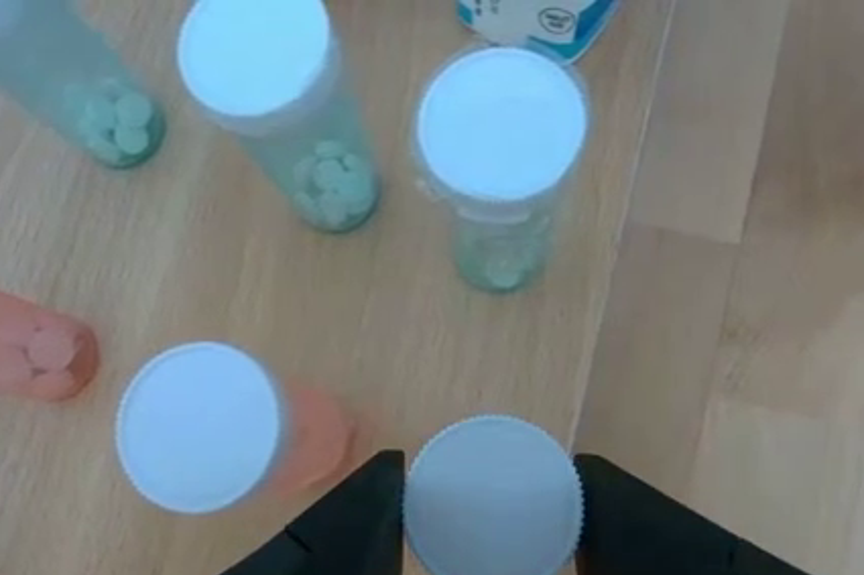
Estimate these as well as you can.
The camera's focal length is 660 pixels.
**From the camera's angle, does the smooth white cap at (204, 405) head right if it's pushed away from the bottle at (23, 41)?**
yes

**If a robot sorting these two by position mixed up its rule and ordered them right-to-left instead of left-to-right, which comes first, the bottle at (23, 41) or the smooth white cap at (204, 405)?**
the smooth white cap

**Reading the image from its top edge downward, does the smooth white cap at (204, 405) come after the bottle at (23, 41)?**
yes

